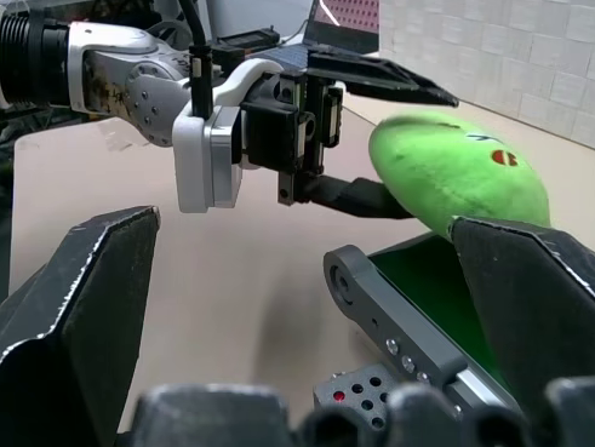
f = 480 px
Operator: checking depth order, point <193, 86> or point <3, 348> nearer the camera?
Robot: Point <3, 348>
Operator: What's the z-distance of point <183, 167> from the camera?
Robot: Approx. 21.5 cm
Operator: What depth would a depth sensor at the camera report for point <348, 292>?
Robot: Approx. 25.2 cm
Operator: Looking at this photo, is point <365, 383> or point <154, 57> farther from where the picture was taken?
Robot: Point <154, 57>
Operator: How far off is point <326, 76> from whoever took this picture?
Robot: Approx. 24.4 cm
